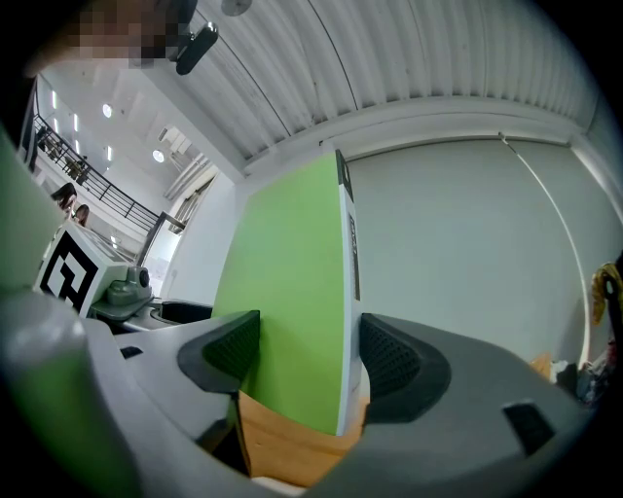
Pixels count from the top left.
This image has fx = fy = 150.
**Question:** Please tell me the depth of the point at (233, 150) as seen from the camera.
**Answer:** around 1380 millimeters

**Question:** Work out which of the point at (430, 292) and the point at (179, 281) is closer to the camera.
**Answer:** the point at (430, 292)

**Question:** Looking at this photo, what's the depth of the book at (288, 292)? If it isn't there, say "skip".
**Answer:** around 95 millimeters

